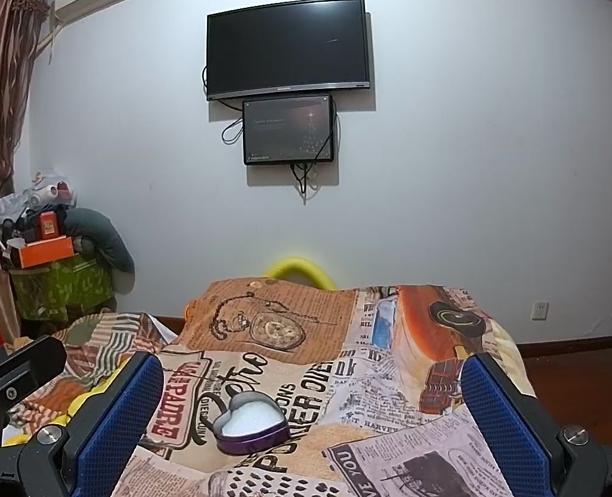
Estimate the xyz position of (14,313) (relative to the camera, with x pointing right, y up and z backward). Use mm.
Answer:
(-1552, -337, -1486)

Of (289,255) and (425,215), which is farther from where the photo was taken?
(289,255)

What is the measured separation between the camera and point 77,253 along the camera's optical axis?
158.4 centimetres

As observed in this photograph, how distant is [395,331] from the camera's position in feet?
2.85

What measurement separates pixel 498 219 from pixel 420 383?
46.57 inches

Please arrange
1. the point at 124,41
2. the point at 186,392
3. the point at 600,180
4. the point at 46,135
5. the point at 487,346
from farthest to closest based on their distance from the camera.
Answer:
the point at 46,135 > the point at 124,41 > the point at 600,180 > the point at 487,346 > the point at 186,392

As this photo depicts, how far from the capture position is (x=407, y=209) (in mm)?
1583

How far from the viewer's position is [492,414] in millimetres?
89

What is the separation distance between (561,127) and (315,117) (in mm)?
1168

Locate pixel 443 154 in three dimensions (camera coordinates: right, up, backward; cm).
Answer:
(60.2, 41.6, -150.4)

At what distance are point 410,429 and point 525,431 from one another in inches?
17.55

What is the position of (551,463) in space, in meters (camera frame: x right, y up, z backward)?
(0.056, -0.049, -0.060)

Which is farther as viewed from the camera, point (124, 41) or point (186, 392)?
point (124, 41)

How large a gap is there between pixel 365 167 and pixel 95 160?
1.45 meters

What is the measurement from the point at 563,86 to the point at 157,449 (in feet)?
6.53

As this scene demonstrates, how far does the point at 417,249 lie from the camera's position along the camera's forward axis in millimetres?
1614

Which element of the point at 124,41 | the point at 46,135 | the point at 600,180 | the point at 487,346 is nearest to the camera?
the point at 487,346

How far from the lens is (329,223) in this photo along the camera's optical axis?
165.4cm

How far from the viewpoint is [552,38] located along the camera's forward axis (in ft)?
4.17

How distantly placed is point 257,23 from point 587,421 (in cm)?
224.9

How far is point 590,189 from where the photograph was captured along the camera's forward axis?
1399 mm

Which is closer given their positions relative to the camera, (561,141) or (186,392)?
(186,392)

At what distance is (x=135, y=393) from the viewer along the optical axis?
0.09 m
